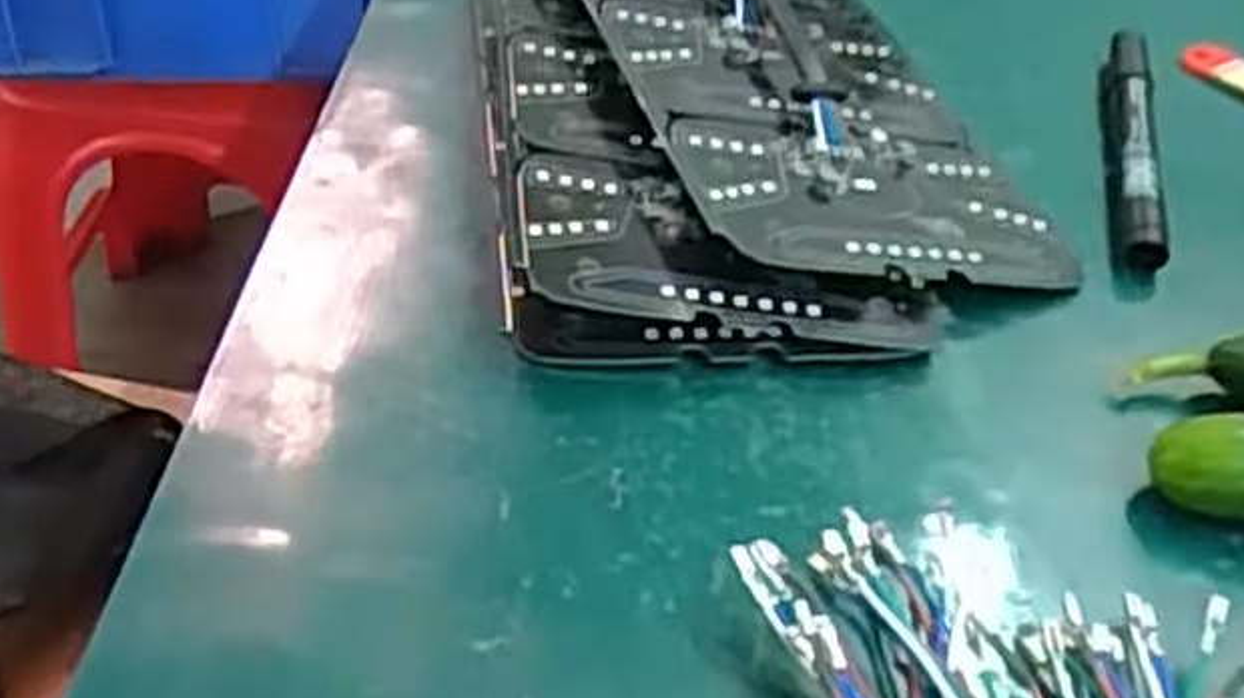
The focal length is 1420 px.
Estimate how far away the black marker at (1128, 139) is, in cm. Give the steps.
Edge pixels: (1116, 32), (1143, 279)
Actual span across the view ≈ 8.9 cm
Span in the image = √((1143 - 1116)² + (279 - 32)²) = 248 px
Distance from the camera = focal length × actual span / span in the image = 1420 × 8.9 / 248 = 51.0 cm
